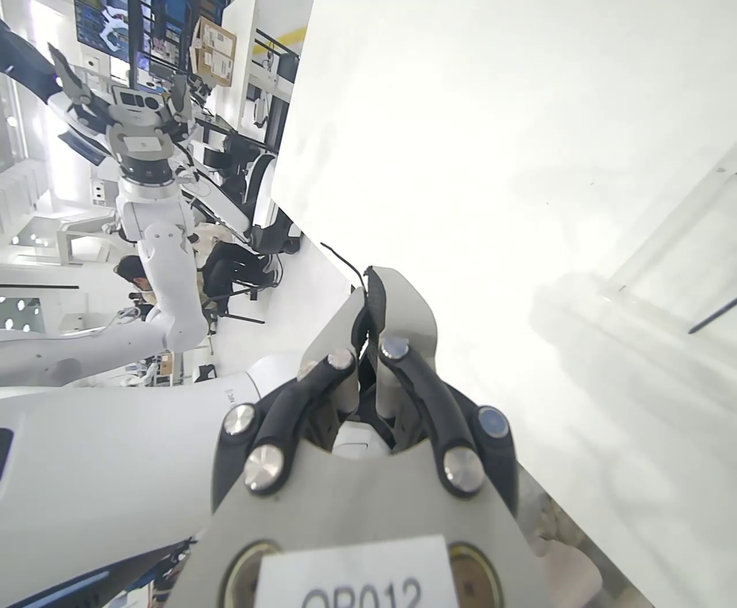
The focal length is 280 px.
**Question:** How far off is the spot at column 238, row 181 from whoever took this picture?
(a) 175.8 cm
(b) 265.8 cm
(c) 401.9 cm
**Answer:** (b) 265.8 cm

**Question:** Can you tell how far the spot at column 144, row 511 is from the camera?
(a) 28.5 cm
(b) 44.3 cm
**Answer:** (a) 28.5 cm

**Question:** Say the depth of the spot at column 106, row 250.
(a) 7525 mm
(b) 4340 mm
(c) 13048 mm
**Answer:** (b) 4340 mm

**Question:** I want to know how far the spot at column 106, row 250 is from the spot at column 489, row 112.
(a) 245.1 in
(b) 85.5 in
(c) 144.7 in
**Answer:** (a) 245.1 in

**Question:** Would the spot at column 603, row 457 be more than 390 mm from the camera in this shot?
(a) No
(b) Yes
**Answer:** (a) No

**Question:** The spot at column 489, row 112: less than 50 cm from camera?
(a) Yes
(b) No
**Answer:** (a) Yes

